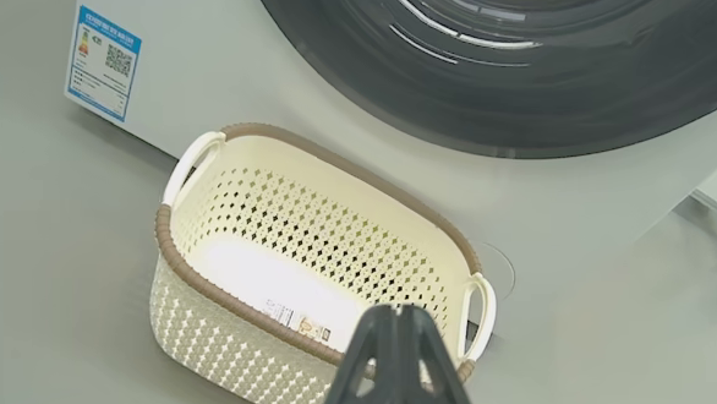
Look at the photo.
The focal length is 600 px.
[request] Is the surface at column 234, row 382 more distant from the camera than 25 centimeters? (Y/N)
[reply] Y.
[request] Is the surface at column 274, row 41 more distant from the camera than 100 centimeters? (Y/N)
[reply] N.
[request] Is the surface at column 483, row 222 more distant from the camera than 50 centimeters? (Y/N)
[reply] Y.
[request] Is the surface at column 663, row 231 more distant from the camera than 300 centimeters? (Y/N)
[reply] N.
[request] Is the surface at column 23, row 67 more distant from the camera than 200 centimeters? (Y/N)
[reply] N.
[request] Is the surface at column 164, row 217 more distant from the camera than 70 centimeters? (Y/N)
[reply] N.
